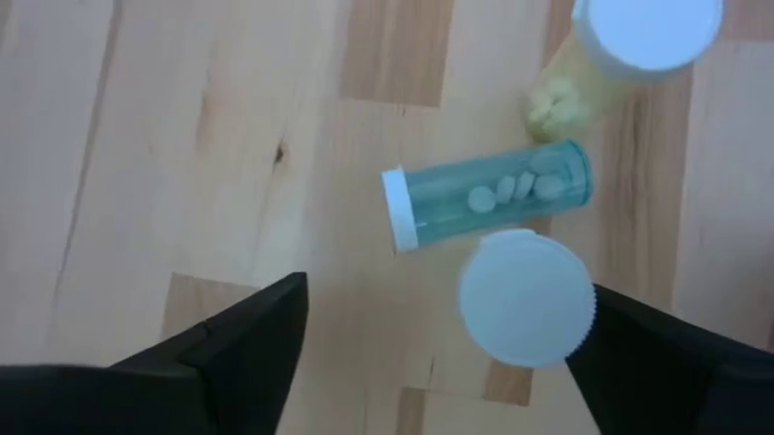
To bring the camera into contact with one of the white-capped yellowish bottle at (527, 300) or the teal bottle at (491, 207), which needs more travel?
The teal bottle
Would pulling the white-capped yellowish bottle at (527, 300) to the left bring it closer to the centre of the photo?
Yes
